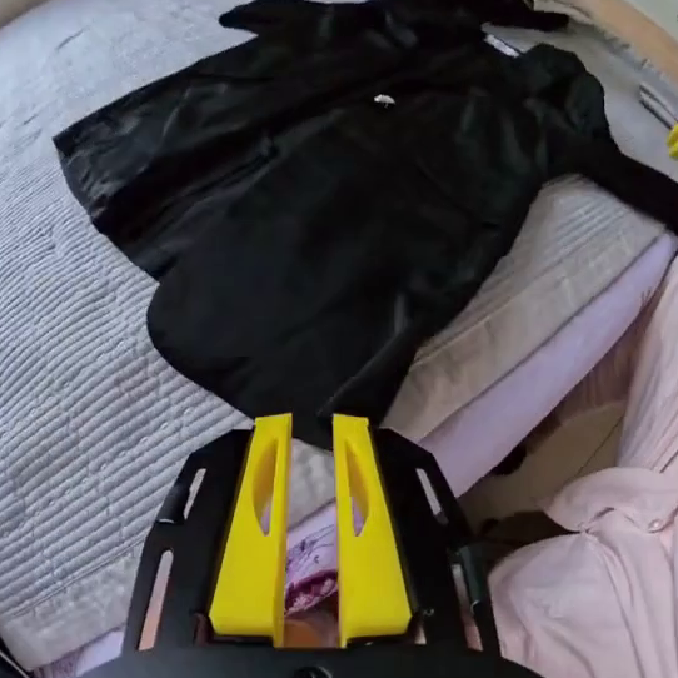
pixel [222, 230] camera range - 25.9 centimeters
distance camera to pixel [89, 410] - 20.7 centimeters
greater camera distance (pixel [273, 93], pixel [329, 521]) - pixel [273, 93]
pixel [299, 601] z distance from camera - 18.8 centimeters
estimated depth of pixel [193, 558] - 6.2 centimeters
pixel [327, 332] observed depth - 24.0 centimeters
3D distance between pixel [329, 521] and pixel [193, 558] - 16.0 centimeters
